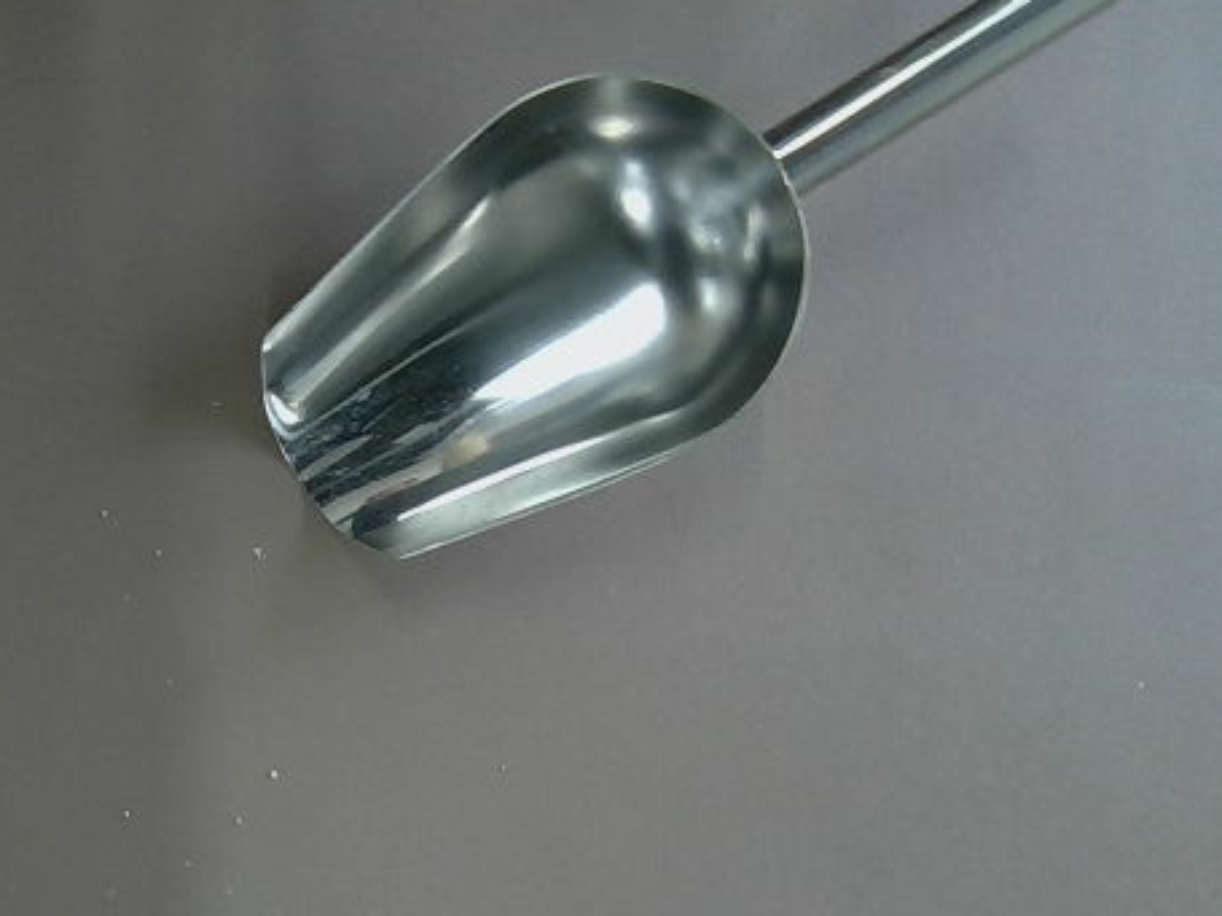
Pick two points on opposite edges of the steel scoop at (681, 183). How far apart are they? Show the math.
Real size ~ 8.1 cm
Opposite edges: (594, 75), (794, 325)
Apparent size = sqrt((794 - 594)**2 + (325 - 75)**2) = 320 px
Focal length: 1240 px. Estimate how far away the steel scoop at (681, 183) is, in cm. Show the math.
Depth = focal length * real size / apparent size = 1240 * 8.1 / 320 = 31.4 cm
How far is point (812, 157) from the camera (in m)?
0.31
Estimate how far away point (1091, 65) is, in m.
0.35
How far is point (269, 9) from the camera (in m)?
0.34
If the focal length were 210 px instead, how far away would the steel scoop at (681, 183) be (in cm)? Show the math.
Depth = focal length * real size / apparent size = 210 * 8.1 / 320 = 5.3 cm
